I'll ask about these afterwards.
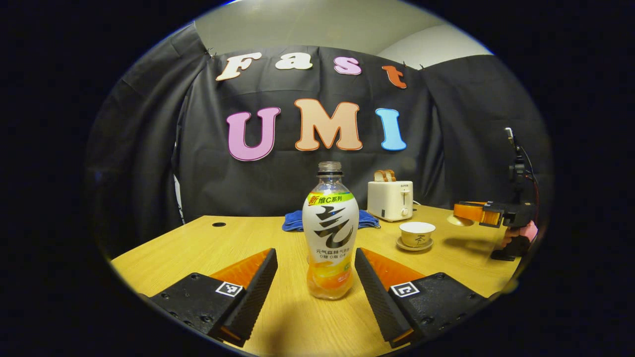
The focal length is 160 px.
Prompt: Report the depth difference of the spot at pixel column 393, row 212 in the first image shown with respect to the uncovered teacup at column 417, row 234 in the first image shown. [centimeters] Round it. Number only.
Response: 27

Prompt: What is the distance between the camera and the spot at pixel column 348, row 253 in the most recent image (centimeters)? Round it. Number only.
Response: 16

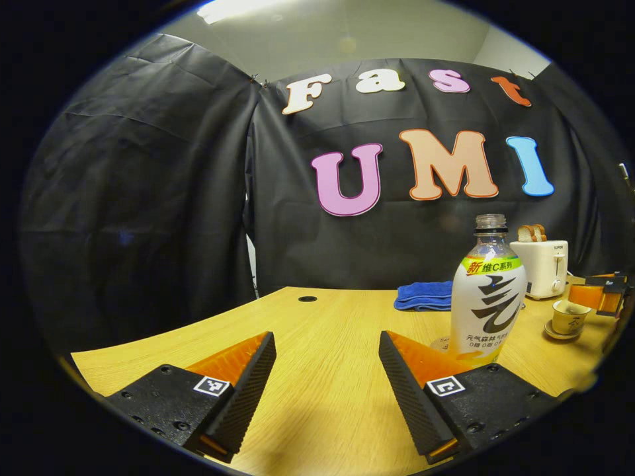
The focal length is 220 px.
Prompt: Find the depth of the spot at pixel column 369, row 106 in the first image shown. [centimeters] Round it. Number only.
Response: 86

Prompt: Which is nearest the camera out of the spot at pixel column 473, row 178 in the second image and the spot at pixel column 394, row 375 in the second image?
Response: spot at pixel column 394, row 375 in the second image

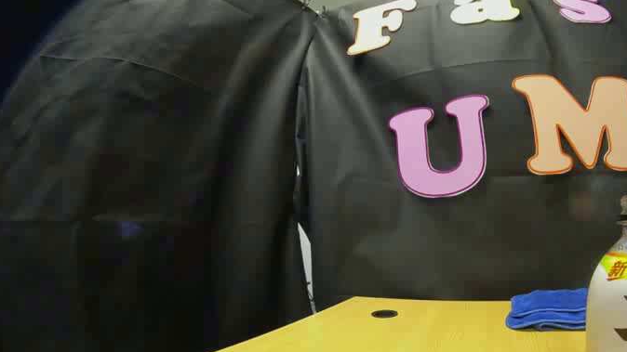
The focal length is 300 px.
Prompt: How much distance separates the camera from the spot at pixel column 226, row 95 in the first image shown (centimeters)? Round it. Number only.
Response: 72

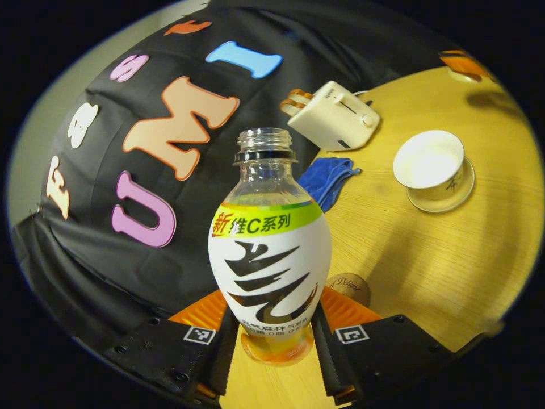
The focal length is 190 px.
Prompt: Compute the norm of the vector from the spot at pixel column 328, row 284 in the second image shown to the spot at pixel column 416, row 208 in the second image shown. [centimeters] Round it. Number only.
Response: 48

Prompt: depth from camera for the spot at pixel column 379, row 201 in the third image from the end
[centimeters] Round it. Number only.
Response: 77

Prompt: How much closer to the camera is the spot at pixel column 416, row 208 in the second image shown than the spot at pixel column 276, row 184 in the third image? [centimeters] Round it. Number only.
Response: 23

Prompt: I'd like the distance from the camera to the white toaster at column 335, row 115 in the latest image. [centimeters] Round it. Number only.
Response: 33

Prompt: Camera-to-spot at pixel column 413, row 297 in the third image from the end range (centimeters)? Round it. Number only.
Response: 47

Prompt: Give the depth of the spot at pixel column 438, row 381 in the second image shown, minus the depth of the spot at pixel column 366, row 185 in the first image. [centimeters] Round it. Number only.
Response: -80

